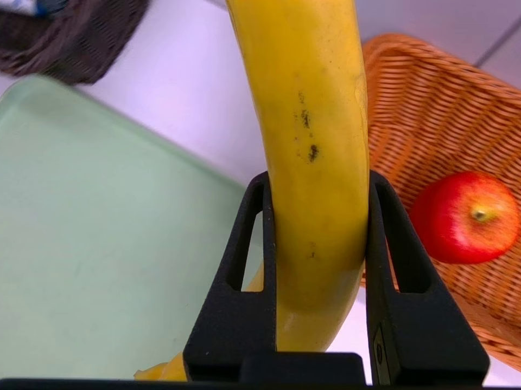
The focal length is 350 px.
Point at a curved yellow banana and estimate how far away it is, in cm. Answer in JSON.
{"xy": [299, 41], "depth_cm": 8.3}
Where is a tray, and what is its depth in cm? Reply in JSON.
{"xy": [84, 215], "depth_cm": 33.8}
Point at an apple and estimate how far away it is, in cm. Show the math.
Position in the image: (463, 212)
Opposite edges: (448, 176), (486, 261)
Span in the image = sqrt((486 - 448)**2 + (261 - 176)**2) = 93 px
Actual span ~ 6.9 cm
Distance = focal length * actual span / span in the image = 350 * 6.9 / 93 = 26.0 cm
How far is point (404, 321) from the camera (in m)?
0.073
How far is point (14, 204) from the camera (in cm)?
33.8
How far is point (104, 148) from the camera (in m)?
0.353
